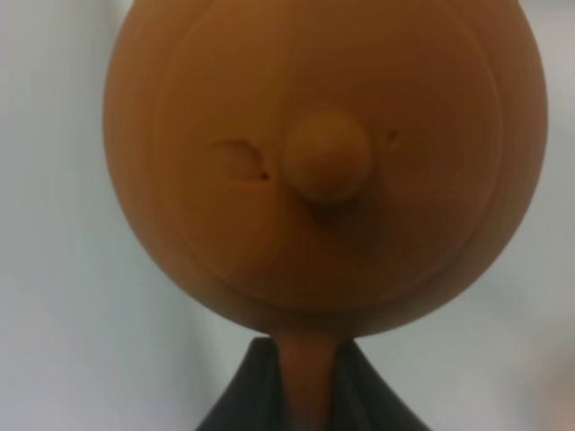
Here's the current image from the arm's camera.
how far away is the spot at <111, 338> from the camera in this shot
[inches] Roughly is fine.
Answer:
Depth: 14 inches.
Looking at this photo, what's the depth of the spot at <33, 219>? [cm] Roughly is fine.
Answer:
Roughly 33 centimeters from the viewpoint.
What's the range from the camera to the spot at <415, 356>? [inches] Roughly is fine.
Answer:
10 inches, roughly.
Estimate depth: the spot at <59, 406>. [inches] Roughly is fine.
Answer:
Estimated at 14 inches.
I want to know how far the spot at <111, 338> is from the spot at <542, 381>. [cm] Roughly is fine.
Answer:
26 centimeters or so.
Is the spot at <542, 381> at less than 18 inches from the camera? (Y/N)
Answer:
Y
